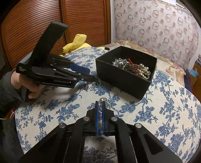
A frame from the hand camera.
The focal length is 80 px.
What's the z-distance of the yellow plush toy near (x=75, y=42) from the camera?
~54.7 centimeters

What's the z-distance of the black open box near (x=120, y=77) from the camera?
~15.3 centimeters

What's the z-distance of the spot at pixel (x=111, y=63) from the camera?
~23.0 centimeters

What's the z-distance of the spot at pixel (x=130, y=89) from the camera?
~15.1 centimeters

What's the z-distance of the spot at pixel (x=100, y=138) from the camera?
~10.8 centimeters

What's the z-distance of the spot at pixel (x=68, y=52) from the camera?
~57.2 centimeters

